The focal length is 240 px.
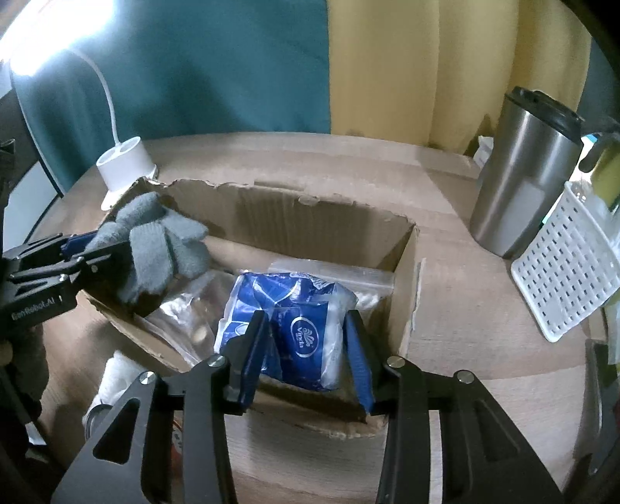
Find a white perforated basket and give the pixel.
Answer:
(566, 268)

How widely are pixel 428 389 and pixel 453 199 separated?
26.4 cm

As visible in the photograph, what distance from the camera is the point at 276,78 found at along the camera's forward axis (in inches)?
11.57

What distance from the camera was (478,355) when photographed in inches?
5.59

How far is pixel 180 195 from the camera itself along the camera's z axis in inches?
7.15

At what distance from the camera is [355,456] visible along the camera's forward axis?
112 millimetres

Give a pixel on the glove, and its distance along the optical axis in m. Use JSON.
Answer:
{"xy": [159, 248], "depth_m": 0.143}

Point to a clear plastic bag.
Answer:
(337,273)

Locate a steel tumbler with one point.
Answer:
(527, 178)

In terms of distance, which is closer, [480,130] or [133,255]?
[133,255]

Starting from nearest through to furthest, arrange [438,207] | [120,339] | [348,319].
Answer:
[348,319] < [120,339] < [438,207]

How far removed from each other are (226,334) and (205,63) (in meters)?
0.406

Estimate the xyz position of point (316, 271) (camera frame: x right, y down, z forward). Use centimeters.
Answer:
(0.7, 1.4, 18.5)

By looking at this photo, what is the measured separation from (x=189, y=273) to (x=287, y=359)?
0.094m

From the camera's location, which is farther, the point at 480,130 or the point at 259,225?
the point at 480,130

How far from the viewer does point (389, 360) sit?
0.076m

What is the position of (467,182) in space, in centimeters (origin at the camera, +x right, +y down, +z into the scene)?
(23.0, -10.2, 27.5)

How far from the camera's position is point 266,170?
305 mm

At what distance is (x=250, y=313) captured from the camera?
123 mm

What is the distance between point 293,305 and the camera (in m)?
0.115

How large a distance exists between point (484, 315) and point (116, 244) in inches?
11.75
